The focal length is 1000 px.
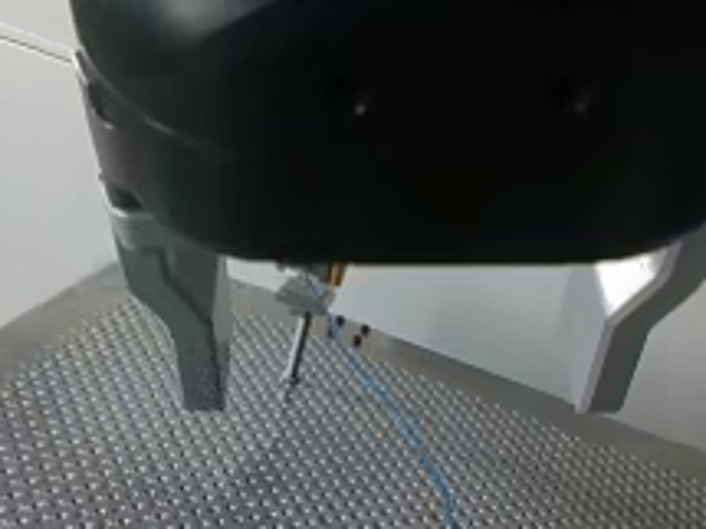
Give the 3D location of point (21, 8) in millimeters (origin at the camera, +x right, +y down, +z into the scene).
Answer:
(-559, -430, 1711)

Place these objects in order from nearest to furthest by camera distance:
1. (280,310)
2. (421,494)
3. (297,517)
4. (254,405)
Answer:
(297,517) → (421,494) → (254,405) → (280,310)

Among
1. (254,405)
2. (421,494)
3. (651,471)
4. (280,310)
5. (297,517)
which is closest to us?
(297,517)

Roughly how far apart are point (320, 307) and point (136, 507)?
240 mm

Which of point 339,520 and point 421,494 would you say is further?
point 421,494

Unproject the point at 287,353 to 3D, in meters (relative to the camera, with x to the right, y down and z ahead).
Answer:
(-0.066, 0.089, 0.997)

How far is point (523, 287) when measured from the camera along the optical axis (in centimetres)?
145.0

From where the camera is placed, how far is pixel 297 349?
37.17 inches

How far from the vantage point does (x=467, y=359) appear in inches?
59.69

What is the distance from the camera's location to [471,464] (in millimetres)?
893

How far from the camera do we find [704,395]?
1.42 meters

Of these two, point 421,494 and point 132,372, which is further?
point 132,372

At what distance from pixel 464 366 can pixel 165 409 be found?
0.34 meters

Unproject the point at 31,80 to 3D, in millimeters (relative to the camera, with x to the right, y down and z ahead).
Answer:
(-521, -296, 1633)

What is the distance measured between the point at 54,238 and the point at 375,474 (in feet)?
3.48

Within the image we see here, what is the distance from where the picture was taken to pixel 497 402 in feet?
3.30

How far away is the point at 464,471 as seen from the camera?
0.88 meters

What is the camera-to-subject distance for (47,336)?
0.92 meters

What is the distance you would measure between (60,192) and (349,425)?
965 millimetres

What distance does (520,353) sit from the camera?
1.48 metres

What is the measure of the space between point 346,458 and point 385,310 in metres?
0.69

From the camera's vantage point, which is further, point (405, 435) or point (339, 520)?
point (405, 435)

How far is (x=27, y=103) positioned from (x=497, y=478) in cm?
110.9
